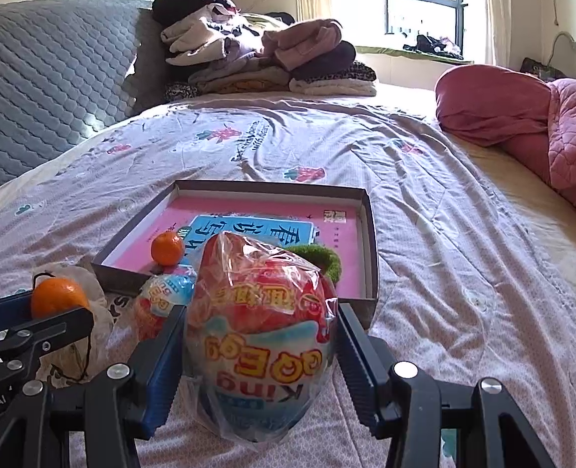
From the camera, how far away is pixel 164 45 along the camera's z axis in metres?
1.247

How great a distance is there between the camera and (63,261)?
0.338 m

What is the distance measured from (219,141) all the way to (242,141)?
0.055 metres

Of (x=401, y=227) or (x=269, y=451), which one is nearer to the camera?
(x=269, y=451)

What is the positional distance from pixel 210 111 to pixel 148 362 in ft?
3.174

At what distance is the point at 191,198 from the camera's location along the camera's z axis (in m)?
0.476

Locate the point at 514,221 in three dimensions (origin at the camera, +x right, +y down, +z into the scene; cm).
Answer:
(37.5, -2.0, 40.5)

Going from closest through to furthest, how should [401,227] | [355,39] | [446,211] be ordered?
[401,227] < [446,211] < [355,39]

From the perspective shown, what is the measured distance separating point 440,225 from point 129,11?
1.533 m

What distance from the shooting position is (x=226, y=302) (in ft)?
0.281

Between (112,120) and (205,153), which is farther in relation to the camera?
(112,120)

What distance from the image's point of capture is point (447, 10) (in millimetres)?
2442

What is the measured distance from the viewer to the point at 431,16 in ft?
8.366

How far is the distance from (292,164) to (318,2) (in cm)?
239.0

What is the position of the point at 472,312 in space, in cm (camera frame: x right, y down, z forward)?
(18.7, 7.8, 26.1)

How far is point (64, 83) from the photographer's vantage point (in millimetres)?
732

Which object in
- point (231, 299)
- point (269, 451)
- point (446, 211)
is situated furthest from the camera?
point (446, 211)

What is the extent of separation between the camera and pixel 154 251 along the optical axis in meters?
0.327

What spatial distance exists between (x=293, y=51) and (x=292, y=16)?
5.256 feet

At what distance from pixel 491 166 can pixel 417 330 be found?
1.862 ft

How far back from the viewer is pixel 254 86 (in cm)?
127.8

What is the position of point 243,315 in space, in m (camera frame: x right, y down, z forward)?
(-0.012, 0.023, 0.084)

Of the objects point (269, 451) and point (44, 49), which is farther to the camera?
point (44, 49)
